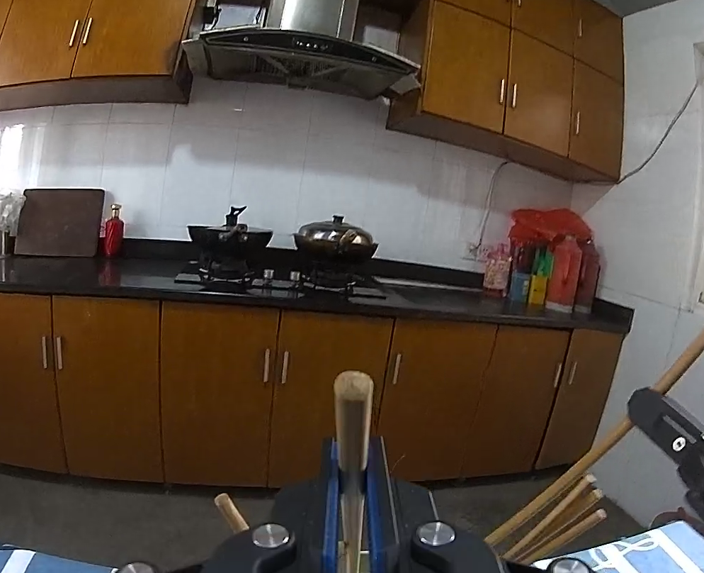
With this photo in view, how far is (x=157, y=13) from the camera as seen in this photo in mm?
1262

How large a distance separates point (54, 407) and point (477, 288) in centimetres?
192.2

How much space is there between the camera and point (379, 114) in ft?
6.270

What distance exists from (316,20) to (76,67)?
91.4 cm

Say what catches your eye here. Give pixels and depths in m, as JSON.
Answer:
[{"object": "chopstick", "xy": [351, 449], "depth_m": 0.097}]

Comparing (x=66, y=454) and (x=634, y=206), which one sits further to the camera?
(x=634, y=206)

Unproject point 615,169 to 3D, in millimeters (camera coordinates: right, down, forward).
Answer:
(1303, -629, 1844)

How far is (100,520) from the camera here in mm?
1130

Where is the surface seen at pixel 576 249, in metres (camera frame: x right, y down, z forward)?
(1.030, -0.197, 1.817)

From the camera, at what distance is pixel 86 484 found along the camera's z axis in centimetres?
128.7

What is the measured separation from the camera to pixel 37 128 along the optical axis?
60.07 inches

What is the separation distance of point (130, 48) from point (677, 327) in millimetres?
2413

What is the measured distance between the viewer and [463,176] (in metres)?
2.053

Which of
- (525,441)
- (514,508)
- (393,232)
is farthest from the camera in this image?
(393,232)

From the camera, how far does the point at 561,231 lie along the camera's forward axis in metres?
1.936

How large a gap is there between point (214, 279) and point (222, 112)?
2.625 ft

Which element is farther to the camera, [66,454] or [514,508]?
[514,508]

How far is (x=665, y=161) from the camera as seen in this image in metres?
1.582
